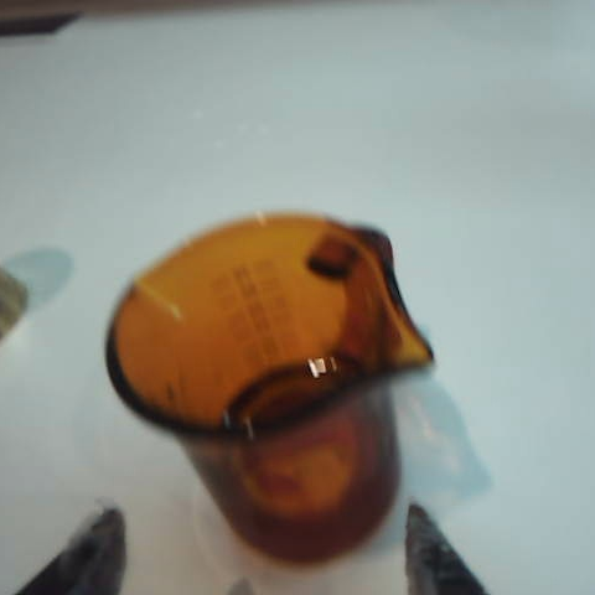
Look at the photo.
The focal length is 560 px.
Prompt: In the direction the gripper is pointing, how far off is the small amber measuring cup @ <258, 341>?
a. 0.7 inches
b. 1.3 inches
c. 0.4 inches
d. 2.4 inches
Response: d

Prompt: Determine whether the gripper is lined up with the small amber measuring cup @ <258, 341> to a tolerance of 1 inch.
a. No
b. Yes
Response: b

